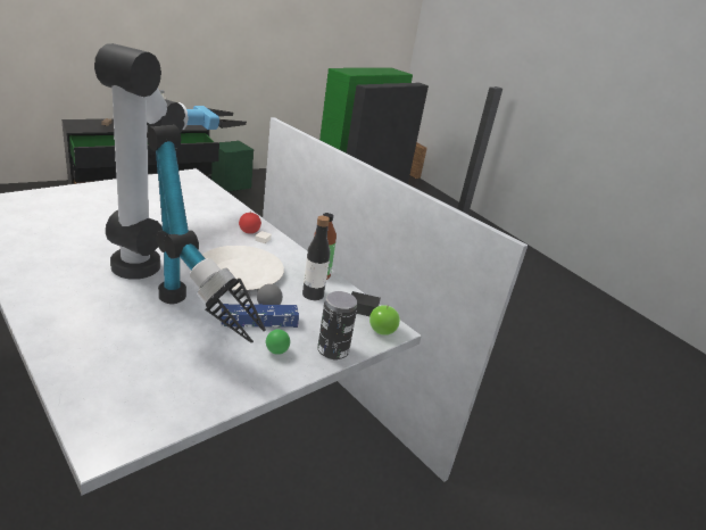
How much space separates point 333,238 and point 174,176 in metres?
0.491

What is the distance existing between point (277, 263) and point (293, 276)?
0.212 feet

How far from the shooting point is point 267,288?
4.483 feet

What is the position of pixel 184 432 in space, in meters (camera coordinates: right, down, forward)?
(-0.316, 0.314, 1.012)

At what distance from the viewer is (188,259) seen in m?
1.141

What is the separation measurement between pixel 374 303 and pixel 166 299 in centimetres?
53.1

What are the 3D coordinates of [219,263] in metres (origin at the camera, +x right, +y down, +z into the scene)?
(-0.383, -0.005, 1.554)

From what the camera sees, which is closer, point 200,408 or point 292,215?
point 200,408

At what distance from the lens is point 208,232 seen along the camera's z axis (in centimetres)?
171.4

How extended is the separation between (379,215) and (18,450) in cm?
147.4

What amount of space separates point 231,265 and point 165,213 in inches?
13.27

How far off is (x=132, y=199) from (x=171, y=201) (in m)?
0.240

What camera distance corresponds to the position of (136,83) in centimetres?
119.2

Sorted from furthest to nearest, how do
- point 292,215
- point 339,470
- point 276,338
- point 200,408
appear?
1. point 292,215
2. point 339,470
3. point 276,338
4. point 200,408

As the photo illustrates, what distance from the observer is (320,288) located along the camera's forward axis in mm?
1454

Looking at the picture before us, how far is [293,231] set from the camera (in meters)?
2.366

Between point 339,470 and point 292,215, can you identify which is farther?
point 292,215

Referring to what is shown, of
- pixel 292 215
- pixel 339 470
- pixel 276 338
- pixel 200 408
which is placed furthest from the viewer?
pixel 292 215

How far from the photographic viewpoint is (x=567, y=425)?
2356 millimetres

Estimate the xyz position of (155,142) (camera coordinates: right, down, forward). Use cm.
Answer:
(-43.5, -26.8, 117.4)

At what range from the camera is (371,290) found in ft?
6.763

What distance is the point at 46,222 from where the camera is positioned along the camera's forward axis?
161.5 cm

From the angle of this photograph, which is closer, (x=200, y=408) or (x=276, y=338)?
(x=200, y=408)
